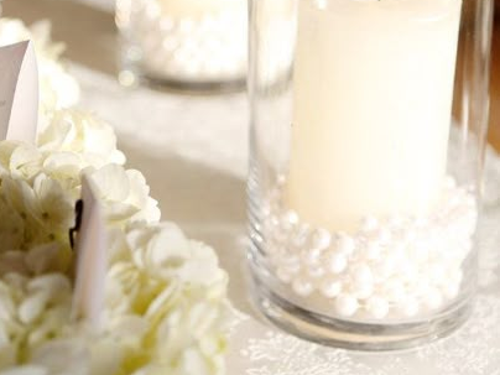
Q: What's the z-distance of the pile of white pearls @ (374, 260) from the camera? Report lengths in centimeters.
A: Roughly 76.0 cm.
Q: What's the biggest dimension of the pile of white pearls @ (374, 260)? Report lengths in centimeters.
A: Roughly 8.4 cm.
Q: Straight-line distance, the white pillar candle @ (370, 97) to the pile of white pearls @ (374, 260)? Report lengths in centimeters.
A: Roughly 6.9 cm.
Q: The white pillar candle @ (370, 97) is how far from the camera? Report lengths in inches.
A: Roughly 29.9 in.
